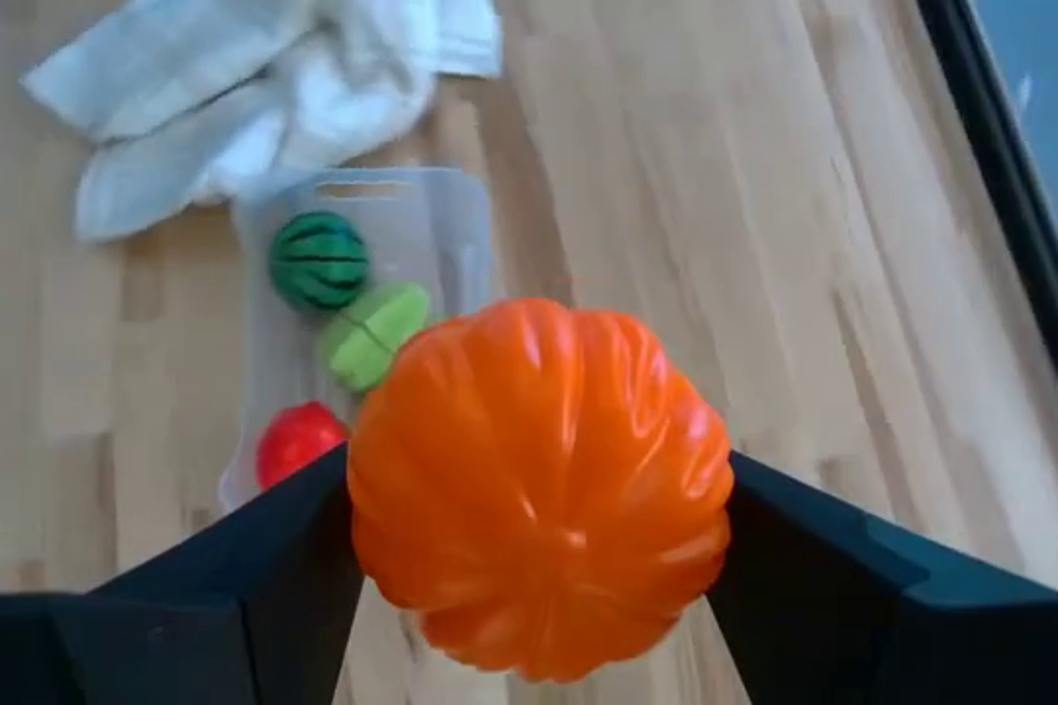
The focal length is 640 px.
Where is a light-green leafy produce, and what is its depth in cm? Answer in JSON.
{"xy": [373, 335], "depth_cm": 36.8}
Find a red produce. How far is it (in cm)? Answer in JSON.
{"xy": [298, 441], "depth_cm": 34.4}
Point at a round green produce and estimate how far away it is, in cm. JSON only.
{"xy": [316, 259], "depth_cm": 37.1}
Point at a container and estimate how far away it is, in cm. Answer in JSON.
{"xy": [459, 222], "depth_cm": 43.8}
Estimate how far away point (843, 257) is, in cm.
44.6
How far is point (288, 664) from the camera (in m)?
0.069
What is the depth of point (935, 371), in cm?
43.0
